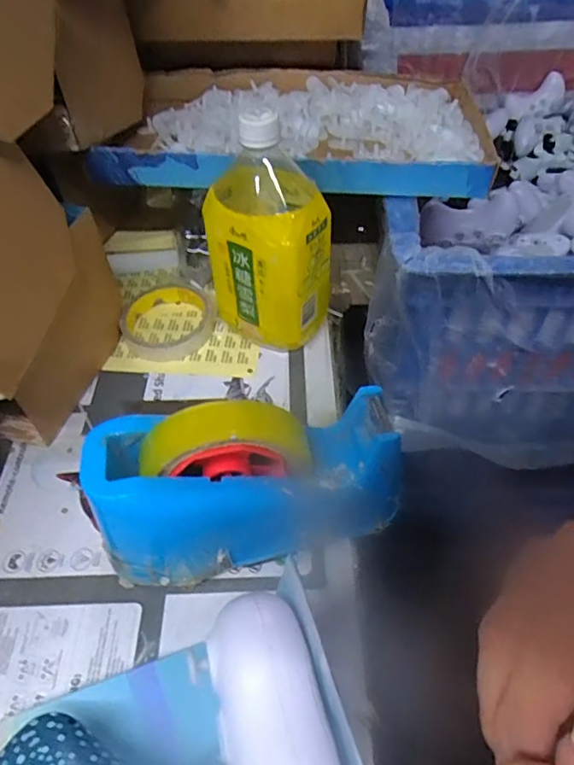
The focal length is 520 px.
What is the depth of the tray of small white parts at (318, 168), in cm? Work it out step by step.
Endpoints: (86, 155), (496, 170)
True size ≈ 41.1 cm
Size in pixels = sqrt((496 - 86)^2 + (170 - 155)^2) = 410 px
Distance from the camera = focal length * true size / size in pixels = 520 * 41.1 / 410 = 52.1 cm
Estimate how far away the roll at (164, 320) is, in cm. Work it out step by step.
Endpoints: (120, 323), (216, 323)
True size ≈ 9.2 cm
Size in pixels = 216 - 120 = 96 px
Distance from the camera = focal length * true size / size in pixels = 520 * 9.2 / 96 = 49.8 cm
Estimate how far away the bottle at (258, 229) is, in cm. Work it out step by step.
Endpoints: (267, 108), (266, 346)
True size ≈ 20.4 cm
Size in pixels = sqrt((267 - 266)^2 + (346 - 108)^2) = 238 px
Distance from the camera = focal length * true size / size in pixels = 520 * 20.4 / 238 = 44.6 cm
